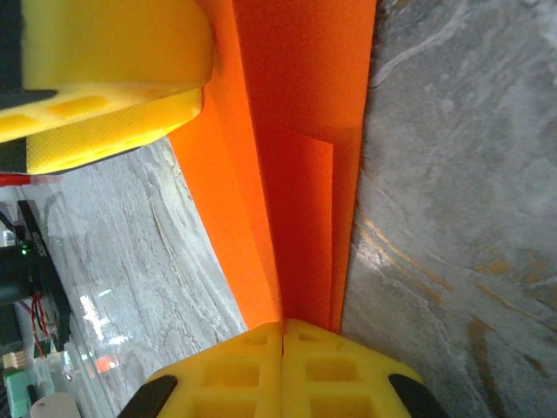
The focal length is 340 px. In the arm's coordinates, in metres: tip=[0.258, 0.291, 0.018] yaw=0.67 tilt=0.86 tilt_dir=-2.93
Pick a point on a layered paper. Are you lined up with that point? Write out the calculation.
Layered paper: at (300, 192)
Where the gripper would land, going straight down: (293, 333)
Error right in the image ~ 0.010 m
Error up in the image ~ 0.040 m
Image right, in the arm's axes = (cos(yaw), sin(yaw)) = (cos(0.67), sin(0.67)) = (0.784, 0.621)
Image up, in the arm's axes = (-sin(yaw), cos(yaw)) = (-0.621, 0.784)
Move = error right * image right + error up * image up = 0.010 * (0.784, 0.621) + 0.040 * (-0.621, 0.784) = (-0.017, 0.038) m
Goal = tip + move = (0.258, 0.291) + (-0.017, 0.038) = (0.241, 0.329) m
Distance to move = sqrt((-0.017)**2 + 0.038**2) = 0.042 m
Lined up (within 0.02 m)? 0.042 >= 0.02, so no
